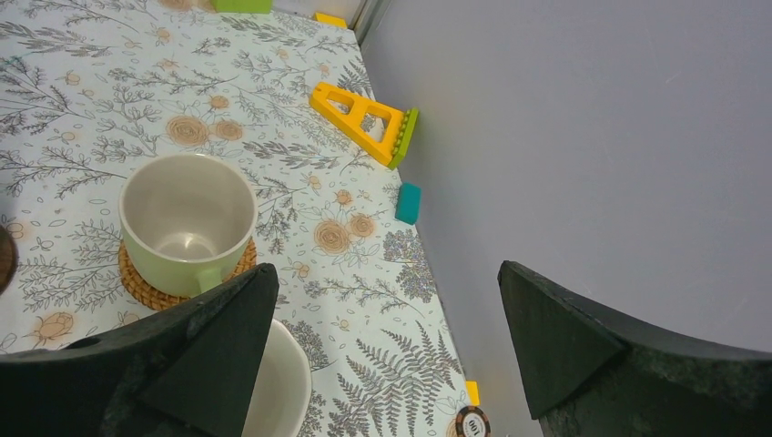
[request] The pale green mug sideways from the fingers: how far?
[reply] 0.161 m left
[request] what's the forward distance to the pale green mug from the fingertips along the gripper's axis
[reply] 0.120 m
